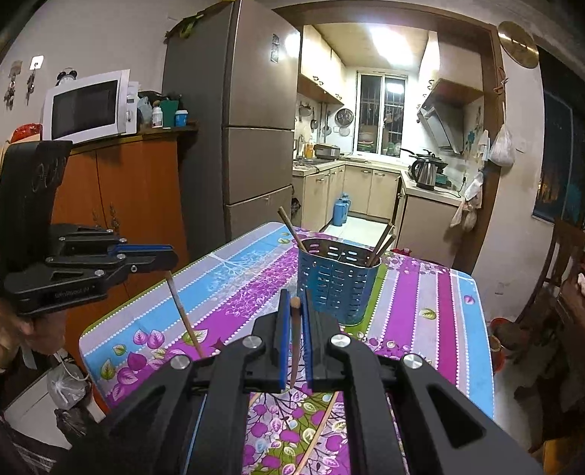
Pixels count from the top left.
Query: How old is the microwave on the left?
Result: I can't tell the microwave's age from a photo.
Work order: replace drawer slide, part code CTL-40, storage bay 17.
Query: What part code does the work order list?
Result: The part code listed is CTL-40.
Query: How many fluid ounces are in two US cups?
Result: Two US cups hold 16 US fluid ounces.
Query: need distance the spot at (125,98) to the spot at (304,150)
I need it in millimeters. No need to be exact.
Result: 2583 mm.
Query: Tell me how far into the scene the spot at (365,157) sits, measured from the camera. I need it in millimeters. No need to be exact.
Result: 3264 mm.
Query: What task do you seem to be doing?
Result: Handling sticks near a blue container
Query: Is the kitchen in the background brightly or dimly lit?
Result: Brightly lit
Query: So how far is the spot @ (338,280) from the spot at (336,171)? I need it in millimeters. No need to be exact.
Result: 2443 mm.
